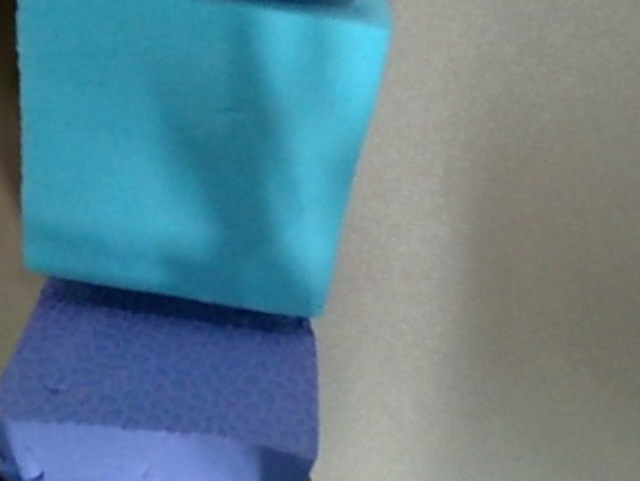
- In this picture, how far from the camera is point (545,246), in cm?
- 20.9 cm
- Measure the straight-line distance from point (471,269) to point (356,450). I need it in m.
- 0.077 m
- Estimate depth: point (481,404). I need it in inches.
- 9.4 in
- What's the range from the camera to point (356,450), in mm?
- 252 mm
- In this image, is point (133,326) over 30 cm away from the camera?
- no
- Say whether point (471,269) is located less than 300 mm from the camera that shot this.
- yes
